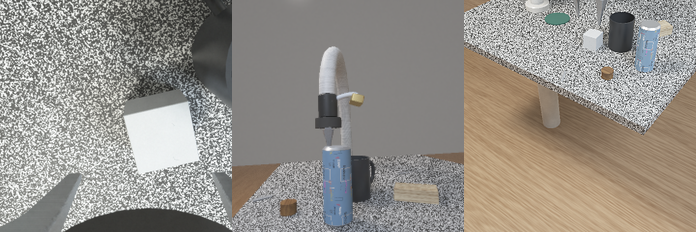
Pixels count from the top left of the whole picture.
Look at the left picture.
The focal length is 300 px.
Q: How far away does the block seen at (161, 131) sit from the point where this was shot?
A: 20.0 cm.
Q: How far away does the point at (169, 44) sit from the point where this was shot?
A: 22.7 cm.
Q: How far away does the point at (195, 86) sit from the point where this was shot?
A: 23.4 cm.
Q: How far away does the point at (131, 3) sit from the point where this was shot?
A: 22.1 cm.
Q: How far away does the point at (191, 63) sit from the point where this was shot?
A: 23.0 cm.
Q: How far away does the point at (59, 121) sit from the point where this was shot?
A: 25.1 cm.
